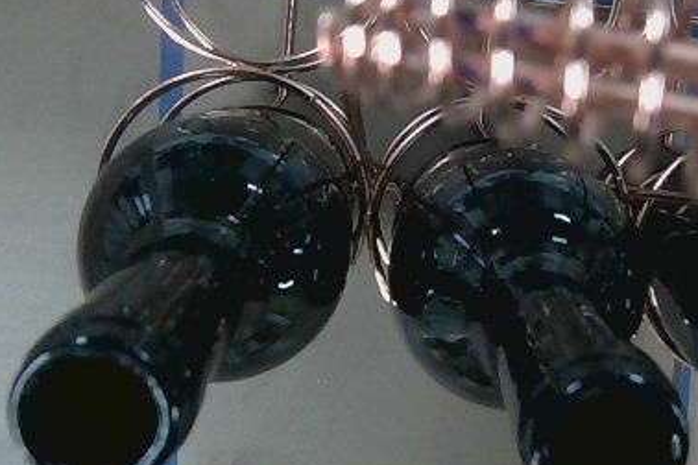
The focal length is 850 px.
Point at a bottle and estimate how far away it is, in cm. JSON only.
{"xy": [216, 231], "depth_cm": 19.0}
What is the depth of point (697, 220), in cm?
26.0
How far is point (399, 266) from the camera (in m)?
0.24
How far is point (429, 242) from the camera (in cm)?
22.9
